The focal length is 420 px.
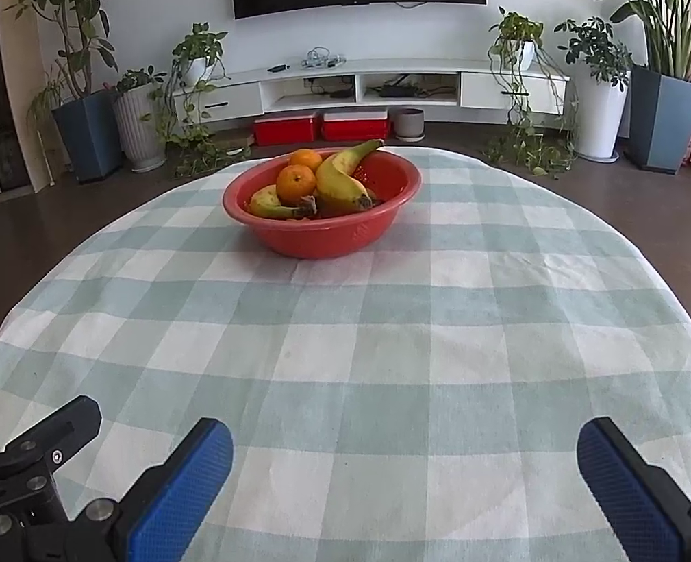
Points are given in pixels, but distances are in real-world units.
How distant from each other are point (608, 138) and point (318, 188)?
2075 mm

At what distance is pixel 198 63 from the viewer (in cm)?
192.2

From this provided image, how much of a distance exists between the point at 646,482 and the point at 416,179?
13.68 inches

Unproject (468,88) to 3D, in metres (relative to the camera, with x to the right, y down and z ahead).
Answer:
(0.555, -0.923, 1.789)

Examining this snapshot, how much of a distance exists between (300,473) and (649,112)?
2352mm

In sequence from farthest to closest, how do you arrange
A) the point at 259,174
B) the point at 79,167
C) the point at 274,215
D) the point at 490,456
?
the point at 79,167 > the point at 259,174 > the point at 274,215 > the point at 490,456

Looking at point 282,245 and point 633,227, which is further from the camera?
point 633,227

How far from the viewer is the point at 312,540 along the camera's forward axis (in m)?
0.178

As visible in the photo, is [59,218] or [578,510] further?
[59,218]

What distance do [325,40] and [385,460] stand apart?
2.308 meters

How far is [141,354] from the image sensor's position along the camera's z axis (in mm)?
299

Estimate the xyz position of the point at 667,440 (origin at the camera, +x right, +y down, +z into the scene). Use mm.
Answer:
(192, 96, 185)

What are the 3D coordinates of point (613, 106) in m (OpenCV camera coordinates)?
(1.304, -0.907, 1.663)

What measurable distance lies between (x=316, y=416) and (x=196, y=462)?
156 millimetres

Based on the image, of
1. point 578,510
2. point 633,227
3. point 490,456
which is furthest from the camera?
point 633,227

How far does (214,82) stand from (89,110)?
79.9cm

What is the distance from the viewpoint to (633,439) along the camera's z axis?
192 mm

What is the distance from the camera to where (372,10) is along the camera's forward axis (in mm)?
1908

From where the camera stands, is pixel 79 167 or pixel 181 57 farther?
pixel 79 167

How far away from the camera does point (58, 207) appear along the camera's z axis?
6.771 feet

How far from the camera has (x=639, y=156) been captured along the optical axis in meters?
1.822

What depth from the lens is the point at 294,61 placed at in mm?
2114

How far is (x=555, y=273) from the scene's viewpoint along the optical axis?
0.333 m
